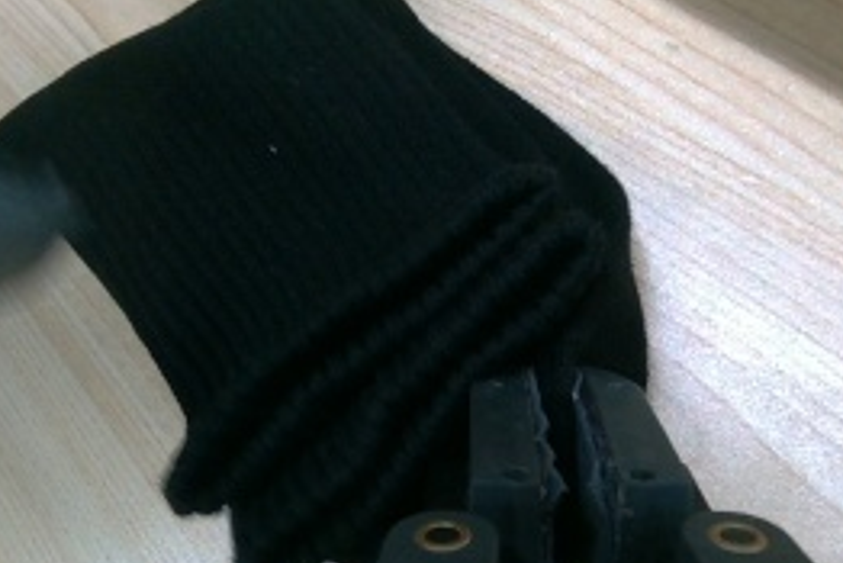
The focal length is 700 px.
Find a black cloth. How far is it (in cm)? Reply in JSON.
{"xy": [352, 239], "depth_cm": 12.1}
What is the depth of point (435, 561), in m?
0.057
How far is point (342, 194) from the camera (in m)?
0.126
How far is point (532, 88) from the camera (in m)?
0.143
